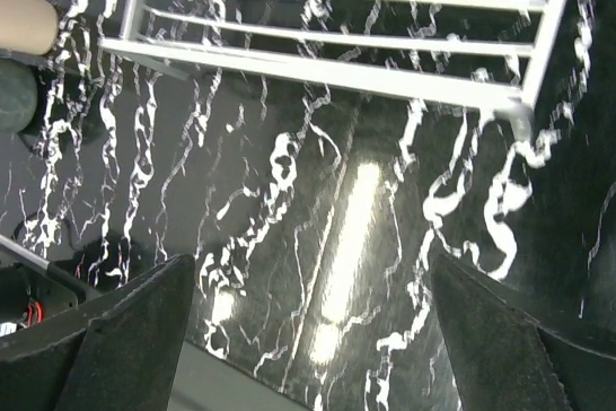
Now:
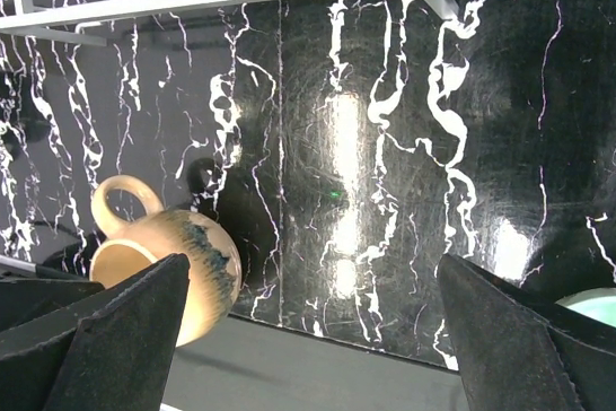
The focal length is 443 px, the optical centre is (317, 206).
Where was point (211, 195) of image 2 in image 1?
[247, 244]
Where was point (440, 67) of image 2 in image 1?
[504, 184]
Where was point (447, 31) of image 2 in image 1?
[518, 154]
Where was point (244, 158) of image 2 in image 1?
[290, 217]
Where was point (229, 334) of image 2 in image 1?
[225, 385]
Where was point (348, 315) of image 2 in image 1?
[353, 397]
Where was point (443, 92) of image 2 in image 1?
[502, 208]
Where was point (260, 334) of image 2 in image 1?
[257, 393]
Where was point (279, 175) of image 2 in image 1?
[320, 242]
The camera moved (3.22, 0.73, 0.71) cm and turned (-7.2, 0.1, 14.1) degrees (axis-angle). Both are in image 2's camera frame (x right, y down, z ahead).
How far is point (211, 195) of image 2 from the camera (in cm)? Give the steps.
Match in image 1: (247, 244)
Lens distortion: small
With the camera's turn undone = (247, 244) rotated by (7.2, -0.1, -14.1) degrees = (251, 205)
Parallax in x = 251 − 211 = 40 px
Pixels from centre = 251 − 317 = -66 px
Depth = (focal length × move right − pixels from centre × move ahead) ÷ parallax = (443 × 3.22 − (-66) × 0.71) ÷ 40 = (1426.46 − (-46.86)) ÷ 40 = 1473.32 ÷ 40 = 36.8 cm
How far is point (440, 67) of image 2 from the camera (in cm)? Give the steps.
Match in image 1: (504, 184)
Lens distortion: small
With the camera's turn undone = (504, 184) rotated by (7.2, -0.1, -14.1) degrees = (489, 82)
Parallax in x = 489 − 440 = 49 px
Pixels from centre = 489 − 317 = 172 px
Depth = (focal length × move right − pixels from centre × move ahead) ÷ parallax = (443 × 3.22 − 172 × 0.71) ÷ 49 = (1426.46 − 122.12) ÷ 49 = 1304.34 ÷ 49 = 26.6 cm
